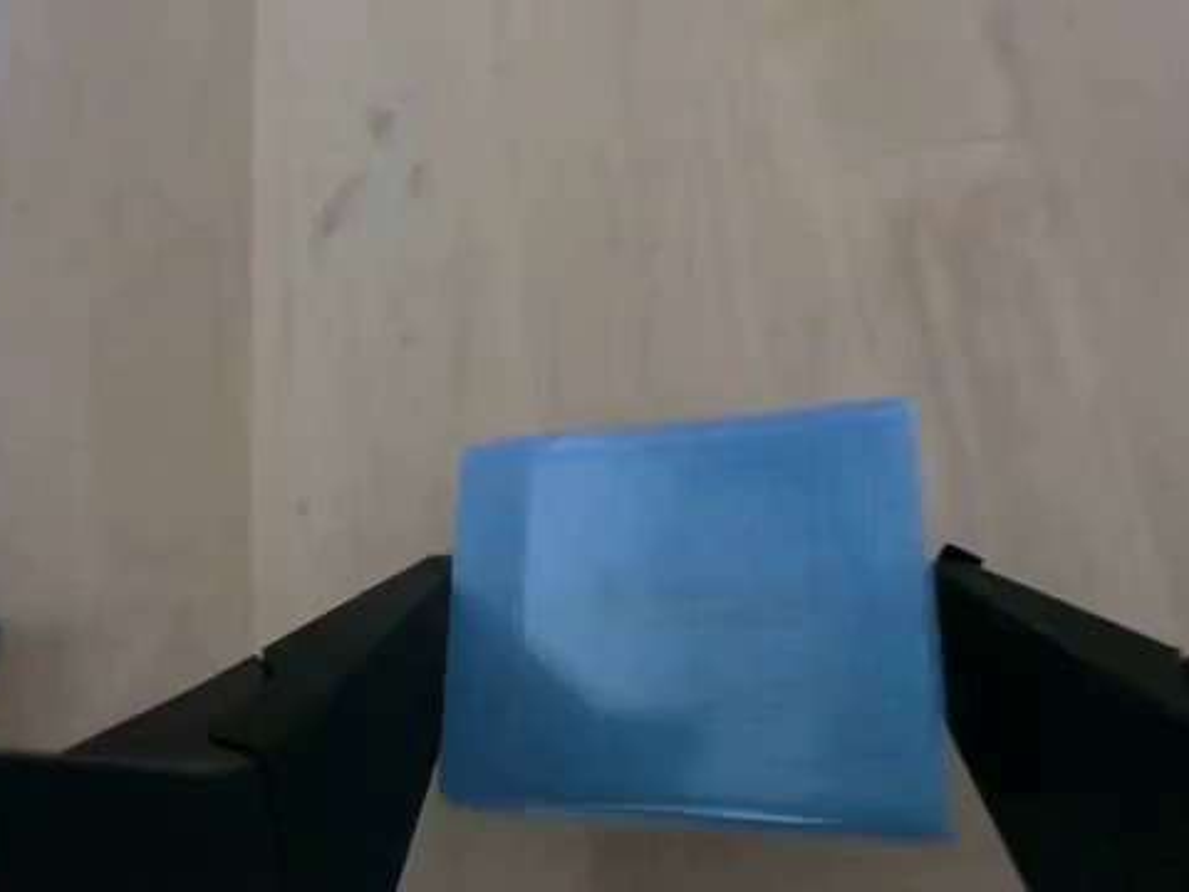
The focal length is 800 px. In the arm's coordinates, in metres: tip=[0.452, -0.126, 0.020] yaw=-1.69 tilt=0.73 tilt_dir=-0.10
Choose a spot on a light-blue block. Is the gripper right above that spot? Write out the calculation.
Light-blue block: at (694, 672)
Going straight down, the gripper lands at: (686, 587)
Error right in the image ≈ 0.000 m
Error up in the image ≈ -0.013 m
Image right, in the arm's axes = (cos(yaw), sin(yaw)) = (cos(-1.69), sin(-1.69)) = (-0.119, -0.993)
Image up, in the arm's axes = (-sin(yaw), cos(yaw)) = (0.993, -0.119)
Move = error right * image right + error up * image up = 0.000 * (-0.119, -0.993) + (-0.013) * (0.993, -0.119) = (-0.013, 0.002) m
Target = tip + move = (0.452, -0.126) + (-0.013, 0.002) = (0.439, -0.124) m
Length of the move = sqrt((-0.013)^2 + 0.002^2) = 0.013 m
Lined up (within 0.02 m)? 0.013 < 0.02, so yes
